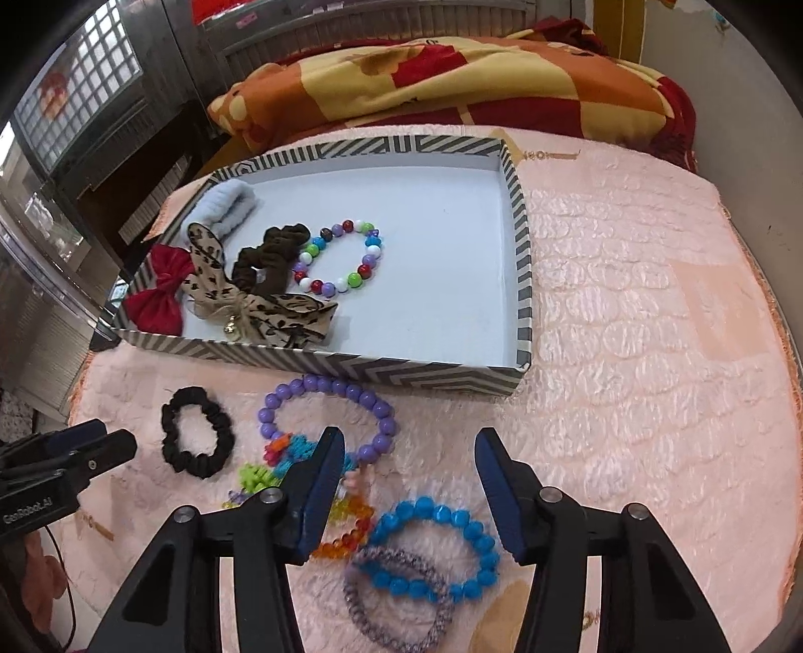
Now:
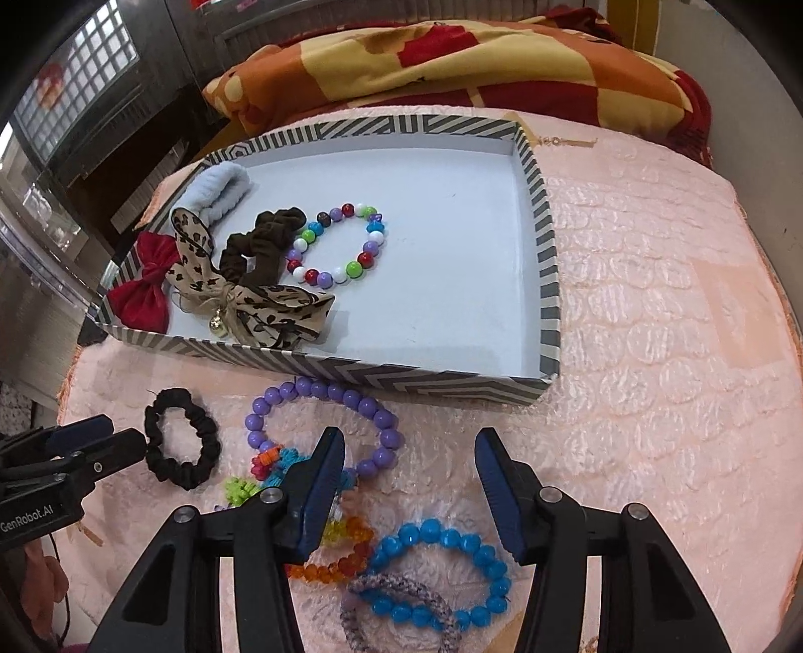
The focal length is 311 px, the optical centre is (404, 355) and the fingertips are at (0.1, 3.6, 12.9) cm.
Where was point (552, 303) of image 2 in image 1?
[526, 304]
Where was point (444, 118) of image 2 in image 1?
[435, 138]
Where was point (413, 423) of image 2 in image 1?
[408, 413]
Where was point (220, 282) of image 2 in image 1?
[234, 291]
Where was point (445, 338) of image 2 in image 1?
[435, 338]
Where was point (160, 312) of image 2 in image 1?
[175, 318]
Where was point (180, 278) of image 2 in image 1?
[196, 287]
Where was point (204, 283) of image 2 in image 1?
[218, 292]
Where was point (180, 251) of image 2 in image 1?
[195, 263]
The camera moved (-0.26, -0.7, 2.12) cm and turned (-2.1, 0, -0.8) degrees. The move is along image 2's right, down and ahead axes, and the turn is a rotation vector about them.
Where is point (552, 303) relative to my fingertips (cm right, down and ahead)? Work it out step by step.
In image 1: (526, 304)
Lens distortion: too large to triangulate
Estimated depth ≈ 12.0 cm
Right of the camera ≈ 6.3 cm
Down from the camera ≈ -2.2 cm
From the fingertips = (right, down, depth) − fingertips = (6.3, -2.2, 12.0) − (0.1, 3.6, 12.9) = (6.2, -5.8, -0.9) cm
Between the fingers? no
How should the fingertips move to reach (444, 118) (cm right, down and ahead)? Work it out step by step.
In image 1: (435, 138)
Lens distortion: too large to triangulate
Estimated depth ≈ 20.0 cm
Right of the camera ≈ 3.3 cm
Down from the camera ≈ -19.7 cm
From the fingertips = (right, down, depth) − fingertips = (3.3, -19.7, 20.0) − (0.1, 3.6, 12.9) = (3.2, -23.3, 7.1) cm
Between the fingers? no
